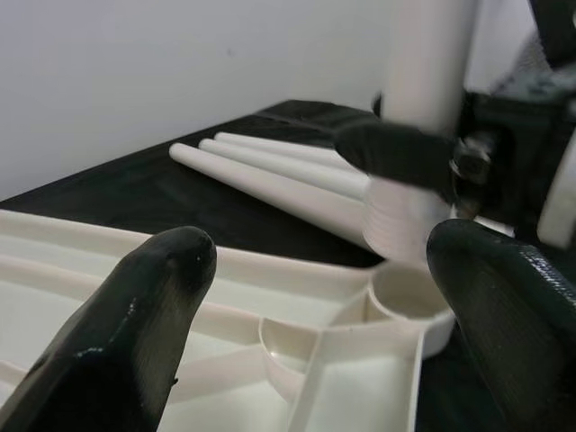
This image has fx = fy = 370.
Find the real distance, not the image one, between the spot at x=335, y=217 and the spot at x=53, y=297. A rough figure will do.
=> approx 22 centimetres
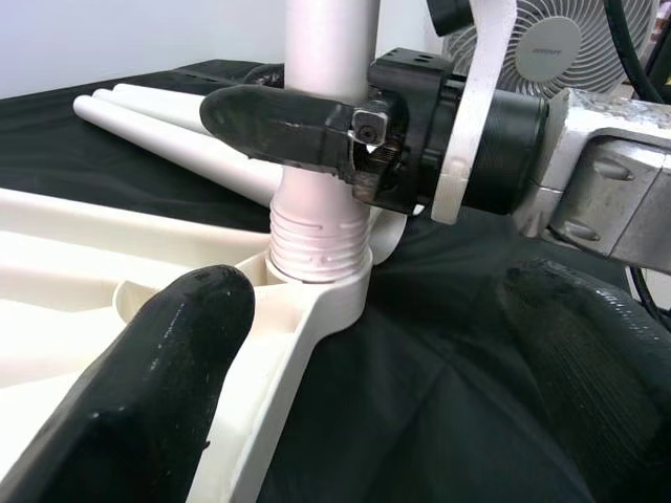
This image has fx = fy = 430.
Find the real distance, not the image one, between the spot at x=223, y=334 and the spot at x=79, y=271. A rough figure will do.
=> approx 17 centimetres
